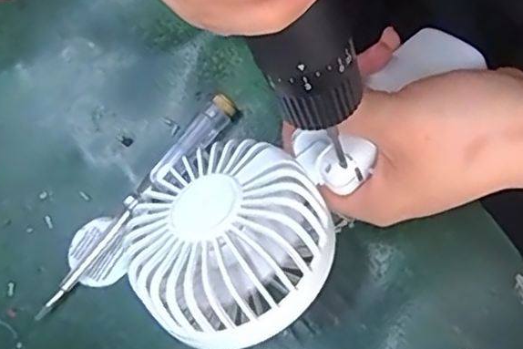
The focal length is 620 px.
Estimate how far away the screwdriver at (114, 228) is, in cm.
31.8
